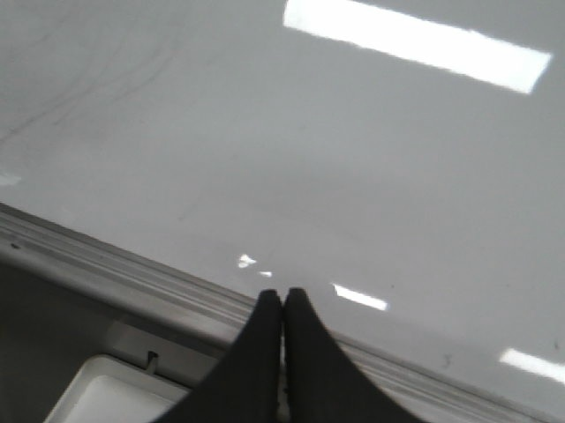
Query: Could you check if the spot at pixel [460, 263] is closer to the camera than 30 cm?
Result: Yes.
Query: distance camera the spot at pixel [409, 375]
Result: Roughly 15.7 cm from the viewpoint.
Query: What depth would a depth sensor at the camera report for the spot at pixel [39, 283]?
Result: The depth is 16.8 cm.
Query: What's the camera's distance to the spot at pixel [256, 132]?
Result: I'd estimate 17.1 cm.
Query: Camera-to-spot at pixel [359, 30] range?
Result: Its depth is about 17.4 cm.
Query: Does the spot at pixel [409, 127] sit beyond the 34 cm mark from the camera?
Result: No.
